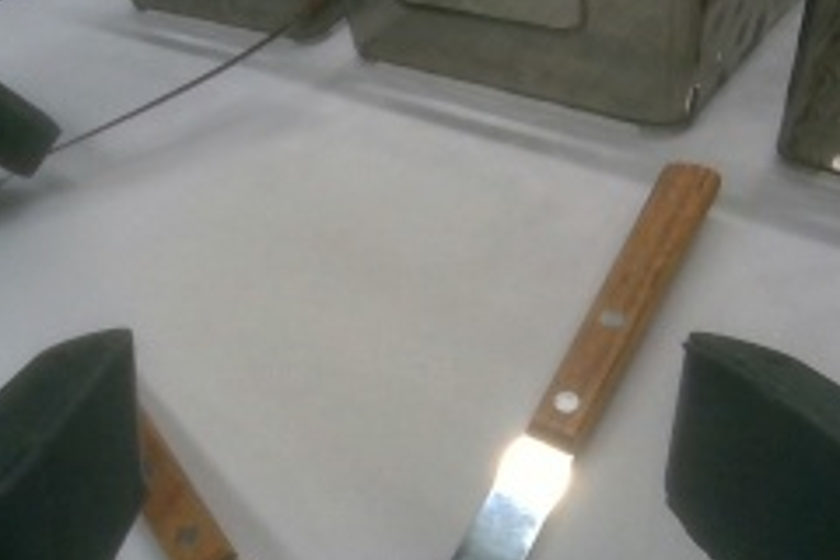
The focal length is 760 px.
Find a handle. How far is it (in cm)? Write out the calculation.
Location: (649, 260)
Edge pixels: (602, 291), (651, 317)
Apparent size = sqrt((651 - 602)^2 + (317 - 291)^2) = 55 px
True size ≈ 1.4 cm
Distance = focal length * true size / apparent size = 760 * 1.4 / 55 = 19.3 cm
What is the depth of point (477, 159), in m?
0.27
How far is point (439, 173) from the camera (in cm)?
26.9
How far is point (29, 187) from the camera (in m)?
0.33
